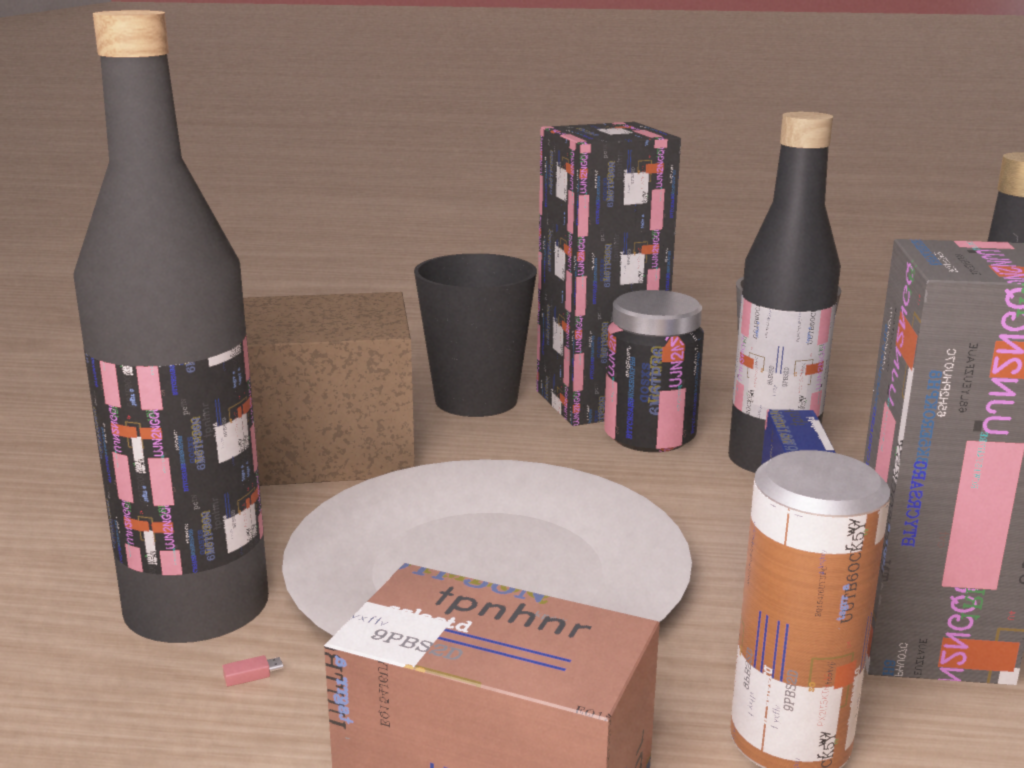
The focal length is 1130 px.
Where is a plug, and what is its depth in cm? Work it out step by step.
Position in the image: (250, 669)
Endpoints: (224, 675), (281, 662)
Apparent size = √((281 − 224)² + (675 − 662)²) = 58 px
Real size ≈ 2.7 cm
Depth = focal length × real size / apparent size = 1130 × 2.7 / 58 = 52.6 cm
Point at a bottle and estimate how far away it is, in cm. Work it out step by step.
Position in the image: (787, 293)
Endpoints: (742, 288), (836, 297)
Apparent size = √((836 − 742)² + (297 − 288)²) = 94 px
Real size ≈ 5.8 cm
Depth = focal length × real size / apparent size = 1130 × 5.8 / 94 = 69.7 cm
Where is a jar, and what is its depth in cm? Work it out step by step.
Position in the image: (653, 370)
Endpoints: (649, 451), (658, 290)
Apparent size = √((658 − 649)² + (451 − 290)²) = 161 px
Real size ≈ 11.1 cm
Depth = focal length × real size / apparent size = 1130 × 11.1 / 161 = 77.9 cm
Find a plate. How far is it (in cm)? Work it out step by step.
Position in the image: (489, 538)
Endpoints: (284, 552), (682, 535)
Apparent size = √((682 − 284)² + (552 − 535)²) = 398 px
Real size ≈ 22.3 cm
Depth = focal length × real size / apparent size = 1130 × 22.3 / 398 = 63.3 cm
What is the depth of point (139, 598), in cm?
56.9
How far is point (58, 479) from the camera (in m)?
0.74
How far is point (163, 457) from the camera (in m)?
0.54
